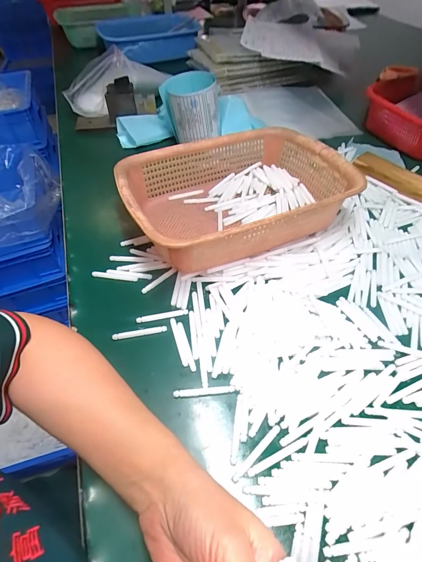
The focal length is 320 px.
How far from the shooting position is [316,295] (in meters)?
0.37

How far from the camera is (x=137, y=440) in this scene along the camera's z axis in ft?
0.75

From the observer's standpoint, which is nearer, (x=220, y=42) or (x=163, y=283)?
(x=163, y=283)

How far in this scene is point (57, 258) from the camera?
78.7cm

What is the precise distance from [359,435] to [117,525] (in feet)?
0.70

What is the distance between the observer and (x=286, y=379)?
0.31 m

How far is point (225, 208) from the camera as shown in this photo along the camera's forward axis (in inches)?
18.55

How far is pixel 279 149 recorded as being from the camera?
1.696ft

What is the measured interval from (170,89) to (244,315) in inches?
17.14

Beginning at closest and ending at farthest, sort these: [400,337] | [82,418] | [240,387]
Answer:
[82,418]
[240,387]
[400,337]

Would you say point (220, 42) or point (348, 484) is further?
point (220, 42)

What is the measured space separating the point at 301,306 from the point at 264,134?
292mm

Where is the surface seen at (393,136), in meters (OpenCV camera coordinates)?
(0.324, -0.256, 0.563)

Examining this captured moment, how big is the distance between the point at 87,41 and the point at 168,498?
3.597 feet

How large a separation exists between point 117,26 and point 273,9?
43.5cm

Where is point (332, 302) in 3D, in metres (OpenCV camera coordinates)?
(0.139, 0.024, 0.364)

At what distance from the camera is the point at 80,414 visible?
0.25 metres

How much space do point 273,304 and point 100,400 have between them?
20.4 cm

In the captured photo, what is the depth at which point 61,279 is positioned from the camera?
0.82m

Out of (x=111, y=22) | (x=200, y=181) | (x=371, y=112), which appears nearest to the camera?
(x=200, y=181)

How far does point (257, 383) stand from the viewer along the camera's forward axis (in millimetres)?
305

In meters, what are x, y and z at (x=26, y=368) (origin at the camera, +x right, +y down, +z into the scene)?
(-0.155, 0.073, 0.266)

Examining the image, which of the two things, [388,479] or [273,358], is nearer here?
[388,479]
